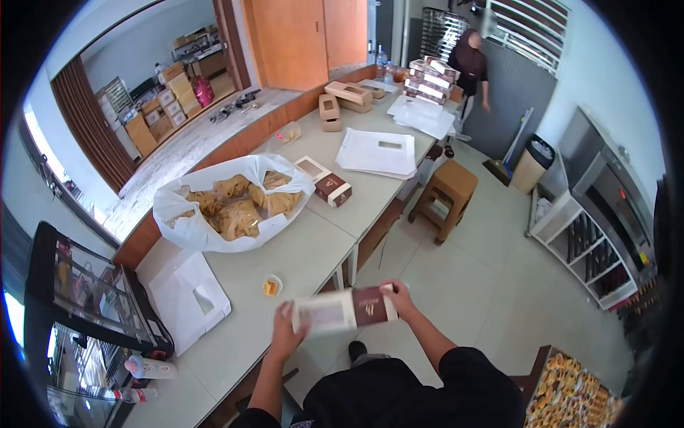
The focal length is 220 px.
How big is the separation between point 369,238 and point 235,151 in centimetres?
121.2

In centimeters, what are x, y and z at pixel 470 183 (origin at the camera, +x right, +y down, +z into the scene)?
(96.9, -34.0, 135.5)

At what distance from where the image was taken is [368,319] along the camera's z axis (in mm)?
554

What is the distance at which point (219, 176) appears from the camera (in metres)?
0.718

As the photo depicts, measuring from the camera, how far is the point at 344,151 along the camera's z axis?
3.392 feet

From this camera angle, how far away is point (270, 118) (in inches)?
44.24

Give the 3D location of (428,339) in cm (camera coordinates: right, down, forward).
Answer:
(21.2, 25.3, 43.4)

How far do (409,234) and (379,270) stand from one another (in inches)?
16.77

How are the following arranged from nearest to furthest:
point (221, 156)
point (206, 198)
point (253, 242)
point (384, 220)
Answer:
point (253, 242)
point (206, 198)
point (221, 156)
point (384, 220)

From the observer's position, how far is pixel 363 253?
175.0cm

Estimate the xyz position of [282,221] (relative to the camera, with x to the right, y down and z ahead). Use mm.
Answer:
(-169, -26, 672)

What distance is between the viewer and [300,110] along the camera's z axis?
1257 mm

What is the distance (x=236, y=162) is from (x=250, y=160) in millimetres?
59

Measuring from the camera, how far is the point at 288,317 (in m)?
0.512

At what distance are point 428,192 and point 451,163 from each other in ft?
0.932

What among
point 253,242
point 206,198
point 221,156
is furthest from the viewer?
point 221,156

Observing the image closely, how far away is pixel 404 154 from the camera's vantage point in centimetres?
105.9

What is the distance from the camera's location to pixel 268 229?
644 mm

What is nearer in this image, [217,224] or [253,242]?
[253,242]

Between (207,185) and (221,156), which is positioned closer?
(207,185)

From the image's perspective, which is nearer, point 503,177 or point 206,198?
point 206,198

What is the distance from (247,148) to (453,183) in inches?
51.23

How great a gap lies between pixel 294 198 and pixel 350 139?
519mm
